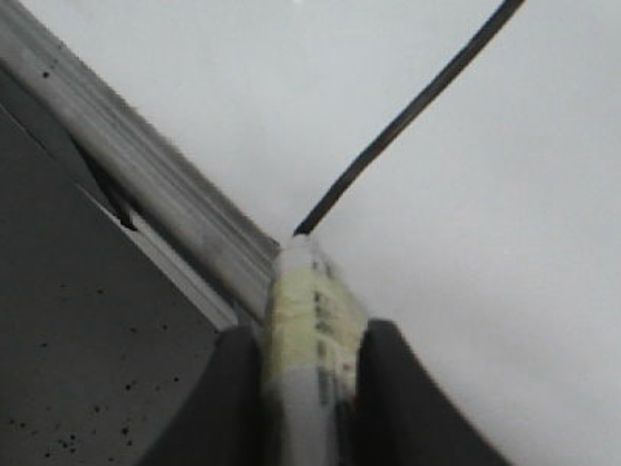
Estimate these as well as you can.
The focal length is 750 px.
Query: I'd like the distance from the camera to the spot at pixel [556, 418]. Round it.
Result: around 0.18 m
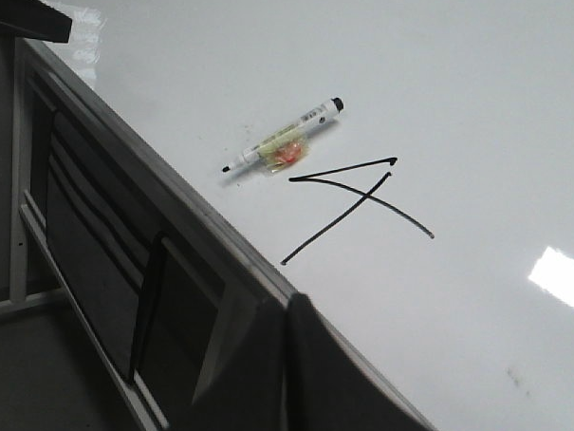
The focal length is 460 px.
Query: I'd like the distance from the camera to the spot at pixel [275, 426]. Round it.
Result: around 0.06 m
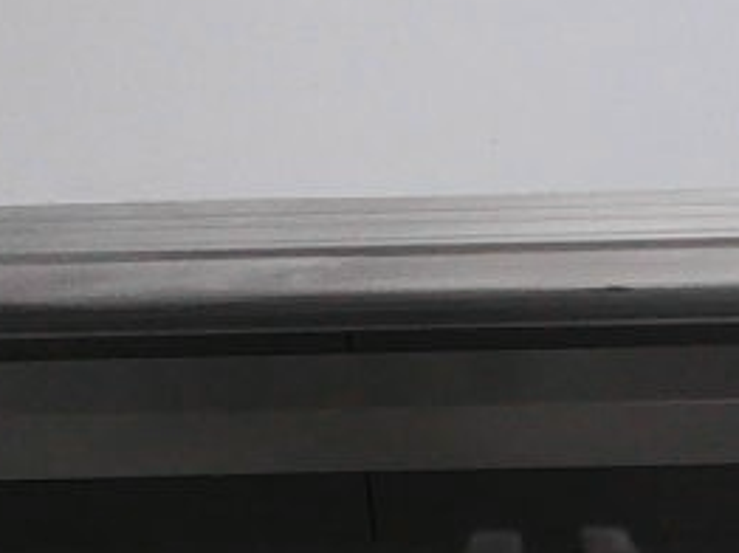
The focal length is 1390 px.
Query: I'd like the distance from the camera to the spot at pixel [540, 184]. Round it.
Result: around 0.24 m
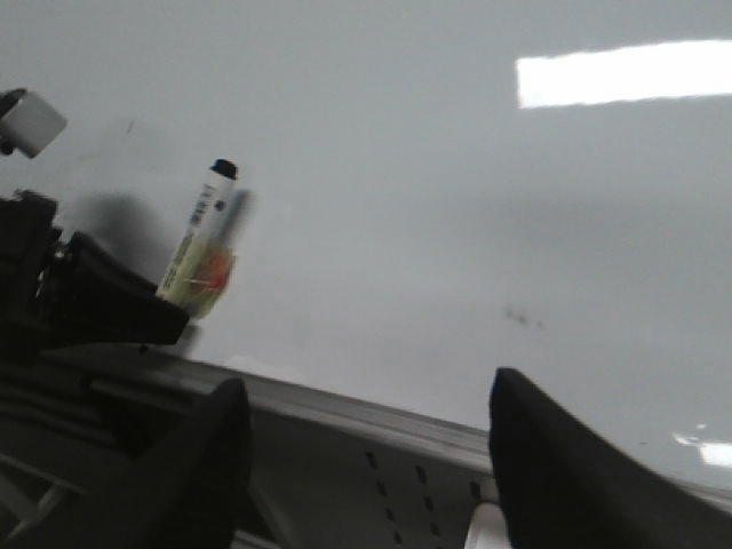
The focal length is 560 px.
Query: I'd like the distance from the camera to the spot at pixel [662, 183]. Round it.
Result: around 0.26 m
